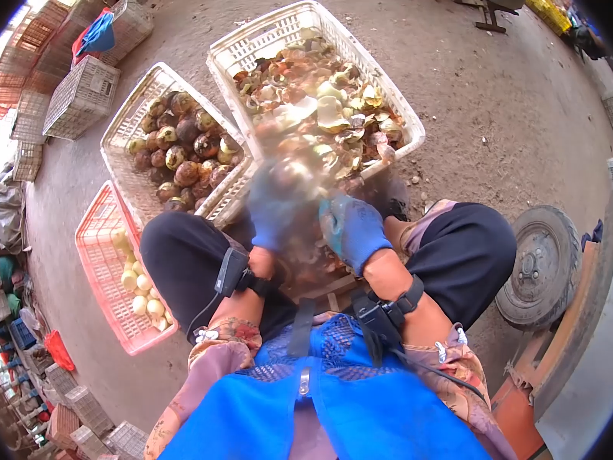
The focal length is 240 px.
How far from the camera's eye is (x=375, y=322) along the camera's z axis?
0.906ft

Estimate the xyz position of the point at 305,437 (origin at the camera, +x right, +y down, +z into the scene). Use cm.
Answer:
(0.2, 19.0, 15.4)

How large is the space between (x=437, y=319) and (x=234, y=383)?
0.876 feet

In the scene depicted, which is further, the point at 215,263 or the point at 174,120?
the point at 174,120

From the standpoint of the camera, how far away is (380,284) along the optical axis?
0.967ft

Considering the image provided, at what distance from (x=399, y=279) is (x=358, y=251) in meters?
0.068

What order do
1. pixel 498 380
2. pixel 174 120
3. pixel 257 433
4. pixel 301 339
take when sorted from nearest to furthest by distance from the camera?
1. pixel 257 433
2. pixel 301 339
3. pixel 174 120
4. pixel 498 380

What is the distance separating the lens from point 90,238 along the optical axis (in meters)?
0.618

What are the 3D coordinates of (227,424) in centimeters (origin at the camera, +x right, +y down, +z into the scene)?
(-7.0, 17.7, 15.1)

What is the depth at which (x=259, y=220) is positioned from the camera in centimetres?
37.2

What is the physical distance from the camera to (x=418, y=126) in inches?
16.16

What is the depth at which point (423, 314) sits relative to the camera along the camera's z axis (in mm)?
274

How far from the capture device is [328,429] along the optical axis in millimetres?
136

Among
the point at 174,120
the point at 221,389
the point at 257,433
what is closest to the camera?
the point at 257,433

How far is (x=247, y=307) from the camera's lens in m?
0.341

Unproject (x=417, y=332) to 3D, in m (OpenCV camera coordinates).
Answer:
(0.152, 0.139, 0.275)

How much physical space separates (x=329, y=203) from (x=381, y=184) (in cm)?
43.7

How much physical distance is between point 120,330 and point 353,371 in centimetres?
80.2

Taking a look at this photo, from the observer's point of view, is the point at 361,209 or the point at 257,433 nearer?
the point at 257,433

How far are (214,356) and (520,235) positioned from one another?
864 millimetres

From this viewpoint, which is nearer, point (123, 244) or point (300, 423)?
point (300, 423)

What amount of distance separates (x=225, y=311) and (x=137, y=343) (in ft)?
1.943

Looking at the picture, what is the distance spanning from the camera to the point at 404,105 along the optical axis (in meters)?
0.411
